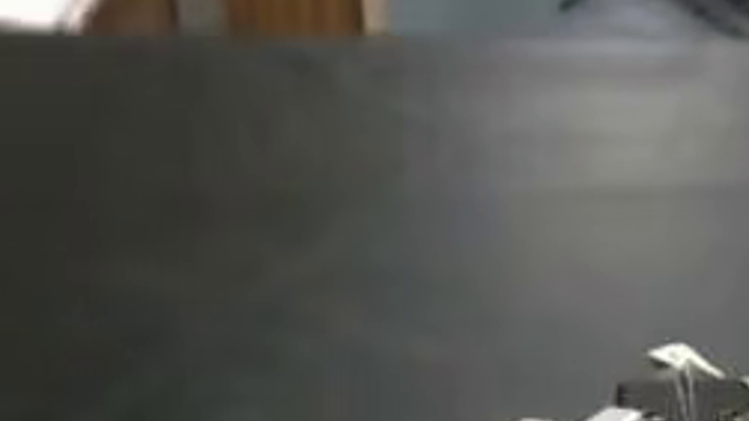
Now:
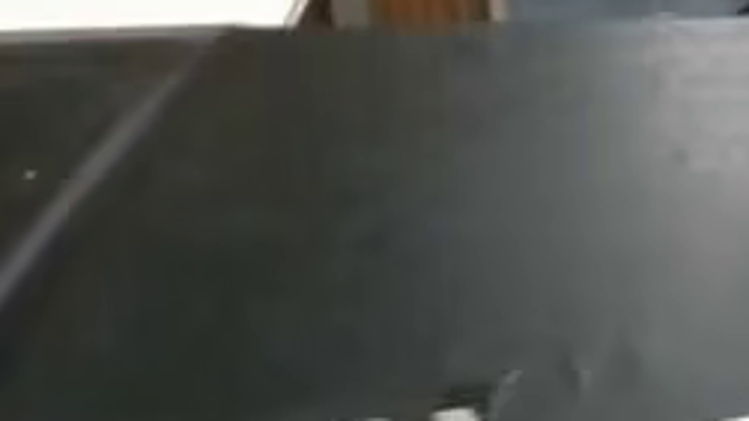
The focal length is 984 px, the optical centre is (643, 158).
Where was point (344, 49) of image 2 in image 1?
[127, 56]
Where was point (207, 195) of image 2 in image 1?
out of view
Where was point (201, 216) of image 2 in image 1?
out of view
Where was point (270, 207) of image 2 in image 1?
out of view
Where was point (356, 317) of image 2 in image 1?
out of view
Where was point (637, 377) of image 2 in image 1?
out of view
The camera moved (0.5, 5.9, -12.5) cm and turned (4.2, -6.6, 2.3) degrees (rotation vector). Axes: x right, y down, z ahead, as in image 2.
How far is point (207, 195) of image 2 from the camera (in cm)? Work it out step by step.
In image 1: out of view, so can't triangulate
Estimated depth ≈ 39.4 cm
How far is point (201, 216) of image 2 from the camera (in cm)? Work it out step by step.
In image 1: out of view, so can't triangulate
Estimated depth ≈ 38.0 cm
